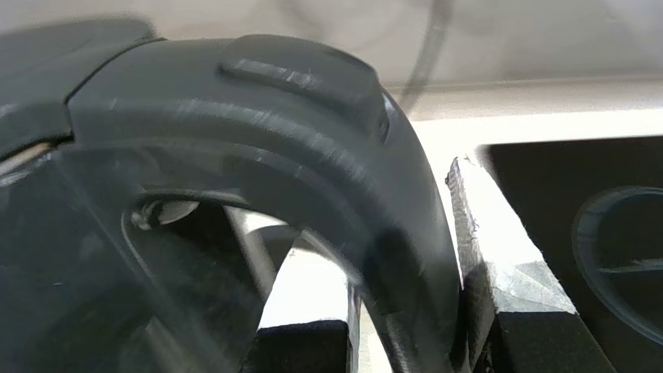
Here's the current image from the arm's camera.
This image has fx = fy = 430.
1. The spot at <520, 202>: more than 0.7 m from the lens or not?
Nope.
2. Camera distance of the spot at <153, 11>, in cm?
It's roughly 44.3 cm from the lens.
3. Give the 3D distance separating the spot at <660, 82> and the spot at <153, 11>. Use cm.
approx 59.8 cm
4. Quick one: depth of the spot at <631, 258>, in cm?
Somewhere near 39.5 cm.
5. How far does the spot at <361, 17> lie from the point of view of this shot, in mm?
The depth is 447 mm.
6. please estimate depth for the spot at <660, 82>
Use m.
Close to 0.507 m.
